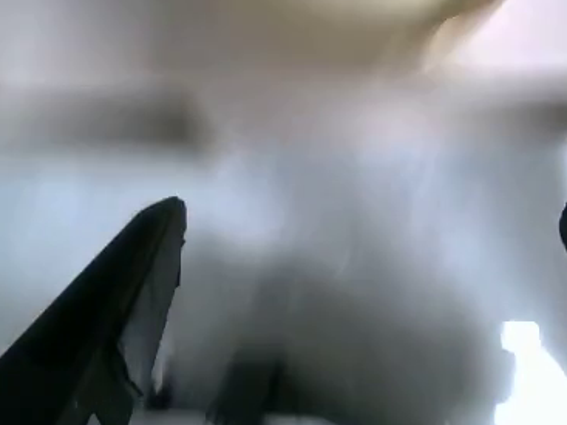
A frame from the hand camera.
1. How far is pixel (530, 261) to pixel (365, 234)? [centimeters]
around 20.9 cm
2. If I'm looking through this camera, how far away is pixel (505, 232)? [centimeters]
around 59.7 cm
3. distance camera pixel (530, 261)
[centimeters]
around 59.4 cm
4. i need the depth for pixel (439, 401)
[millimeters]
around 638 mm
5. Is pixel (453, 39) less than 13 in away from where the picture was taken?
yep
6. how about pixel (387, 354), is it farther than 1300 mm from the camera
nope
